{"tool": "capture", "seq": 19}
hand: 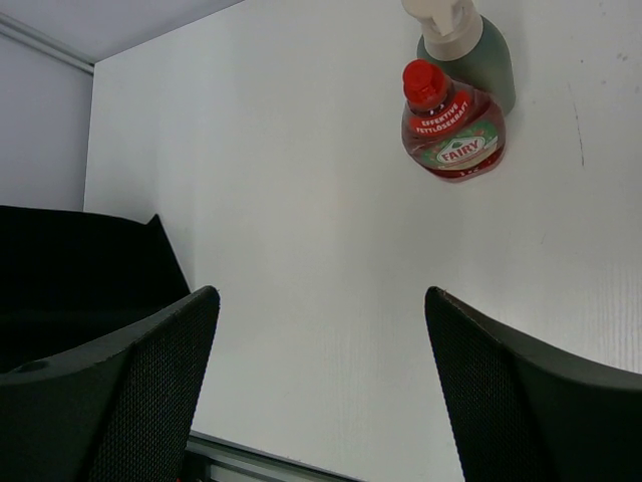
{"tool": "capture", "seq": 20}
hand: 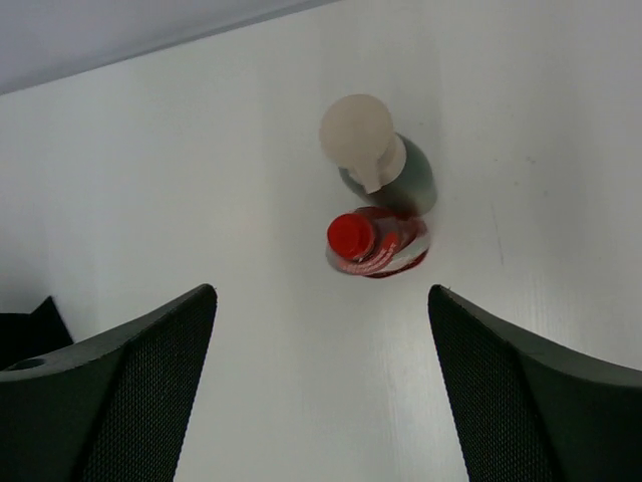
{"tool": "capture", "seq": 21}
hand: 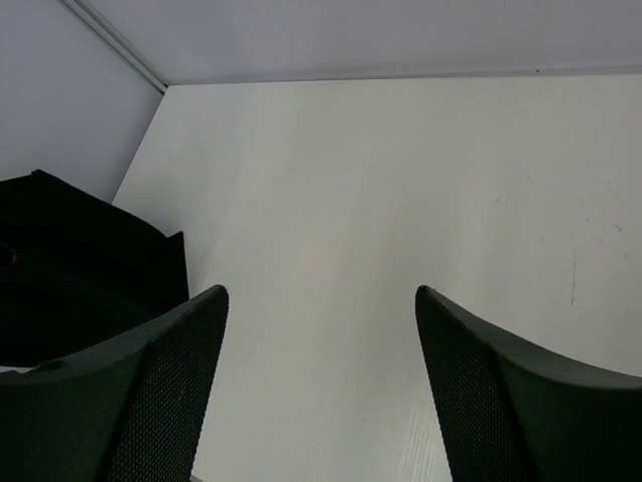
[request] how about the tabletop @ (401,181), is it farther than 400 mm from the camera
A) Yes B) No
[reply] A) Yes
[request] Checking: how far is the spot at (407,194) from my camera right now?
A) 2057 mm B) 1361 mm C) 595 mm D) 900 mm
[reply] C) 595 mm
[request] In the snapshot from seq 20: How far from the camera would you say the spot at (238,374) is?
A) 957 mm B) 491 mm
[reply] B) 491 mm
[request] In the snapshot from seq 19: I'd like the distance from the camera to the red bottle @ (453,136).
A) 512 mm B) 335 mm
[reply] B) 335 mm
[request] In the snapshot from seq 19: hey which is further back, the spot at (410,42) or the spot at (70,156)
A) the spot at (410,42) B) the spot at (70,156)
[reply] B) the spot at (70,156)
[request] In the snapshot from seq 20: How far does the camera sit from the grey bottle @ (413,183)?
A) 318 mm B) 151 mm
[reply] A) 318 mm
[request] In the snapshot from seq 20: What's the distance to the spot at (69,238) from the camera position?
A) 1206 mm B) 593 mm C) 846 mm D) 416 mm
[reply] B) 593 mm
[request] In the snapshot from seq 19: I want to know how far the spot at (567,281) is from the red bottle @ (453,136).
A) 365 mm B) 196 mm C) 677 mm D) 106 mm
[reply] B) 196 mm
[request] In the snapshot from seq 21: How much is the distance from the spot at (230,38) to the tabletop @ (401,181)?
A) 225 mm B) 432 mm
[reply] B) 432 mm
